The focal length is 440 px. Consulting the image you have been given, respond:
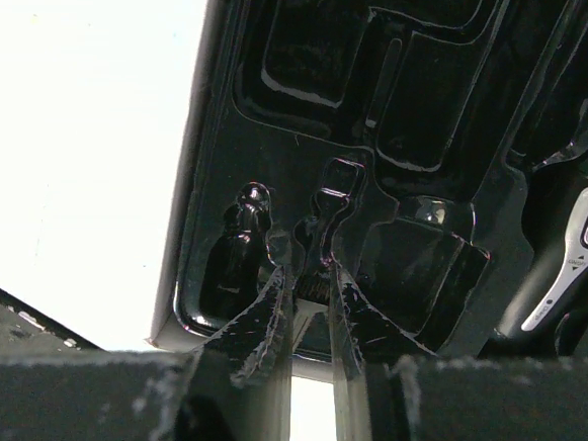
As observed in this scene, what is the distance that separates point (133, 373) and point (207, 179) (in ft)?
0.445

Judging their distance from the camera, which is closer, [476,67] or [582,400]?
[582,400]

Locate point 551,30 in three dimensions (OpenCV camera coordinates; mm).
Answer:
(89, -66, 146)

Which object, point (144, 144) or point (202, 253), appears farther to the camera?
point (144, 144)

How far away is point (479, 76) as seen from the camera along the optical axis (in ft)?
0.526

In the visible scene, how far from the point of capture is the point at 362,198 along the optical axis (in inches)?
6.67

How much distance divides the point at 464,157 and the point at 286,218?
7.3cm

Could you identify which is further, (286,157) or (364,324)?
(286,157)

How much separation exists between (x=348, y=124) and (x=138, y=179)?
0.111 m

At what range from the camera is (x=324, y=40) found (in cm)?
17.1

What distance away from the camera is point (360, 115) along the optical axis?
0.559 feet

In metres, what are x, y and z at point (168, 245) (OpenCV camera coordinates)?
(-0.048, 0.010, 0.169)

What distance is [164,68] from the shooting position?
0.652 ft

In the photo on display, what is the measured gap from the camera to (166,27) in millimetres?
192

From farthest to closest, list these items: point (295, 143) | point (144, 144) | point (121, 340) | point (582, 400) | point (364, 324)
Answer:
point (121, 340) → point (144, 144) → point (295, 143) → point (364, 324) → point (582, 400)

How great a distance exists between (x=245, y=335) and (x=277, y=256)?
92 millimetres

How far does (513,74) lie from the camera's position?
154 millimetres

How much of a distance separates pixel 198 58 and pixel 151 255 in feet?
0.413

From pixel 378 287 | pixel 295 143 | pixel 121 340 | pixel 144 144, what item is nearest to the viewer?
pixel 295 143

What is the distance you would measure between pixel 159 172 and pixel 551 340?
209 millimetres

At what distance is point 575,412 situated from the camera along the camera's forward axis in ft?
0.100

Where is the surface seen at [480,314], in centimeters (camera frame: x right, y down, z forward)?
(8.1, 4.1, 18.5)

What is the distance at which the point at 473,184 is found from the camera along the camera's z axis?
0.166 metres
